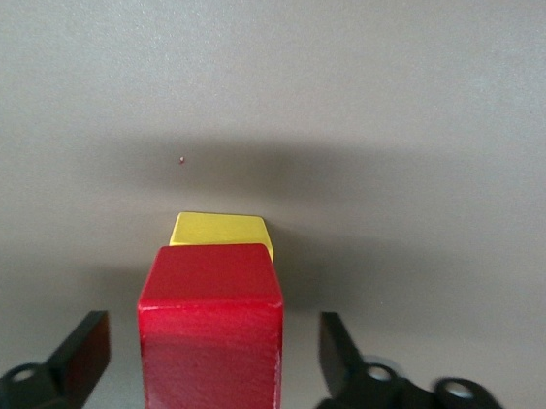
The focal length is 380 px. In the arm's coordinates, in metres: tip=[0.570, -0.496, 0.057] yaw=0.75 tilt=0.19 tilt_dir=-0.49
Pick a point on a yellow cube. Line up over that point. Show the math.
Yellow cube: at (219, 231)
Going straight down, the gripper lands at: (215, 322)
Offset right in the picture ≈ 0.003 m
Offset up in the picture ≈ 0.028 m
Picture right, in the arm's axes = (cos(yaw), sin(yaw)) = (cos(0.75), sin(0.75)) = (0.732, 0.682)
Picture up, in the arm's axes = (-sin(yaw), cos(yaw)) = (-0.682, 0.732)
Move = offset right · picture right + offset up · picture up = 0.003 · (0.732, 0.682) + 0.028 · (-0.682, 0.732) = (-0.017, 0.023) m
Target = tip + move = (0.570, -0.496) + (-0.017, 0.023) = (0.553, -0.473) m
Length of the move = √((-0.017)² + 0.023²) = 0.029 m
Lined up to begin with (within 0.02 m)? 0.029 ≥ 0.02, so no
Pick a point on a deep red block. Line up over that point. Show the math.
Deep red block: at (210, 331)
Going straight down, the gripper lands at: (215, 322)
Offset right in the picture ≈ -0.002 m
Offset up in the picture ≈ 0.023 m (measured in the arm's xy plane; from this camera angle, the point appears below the landing spot)
Picture right, in the arm's axes = (cos(yaw), sin(yaw)) = (cos(0.75), sin(0.75)) = (0.732, 0.682)
Picture up, in the arm's axes = (-sin(yaw), cos(yaw)) = (-0.682, 0.732)
Move = offset right · picture right + offset up · picture up = -0.002 · (0.732, 0.682) + 0.023 · (-0.682, 0.732) = (-0.017, 0.015) m
Target = tip + move = (0.570, -0.496) + (-0.017, 0.015) = (0.553, -0.481) m
Length of the move = √((-0.017)² + 0.015²) = 0.023 m
Lined up to begin with (within 0.02 m)? 0.023 ≥ 0.02, so no
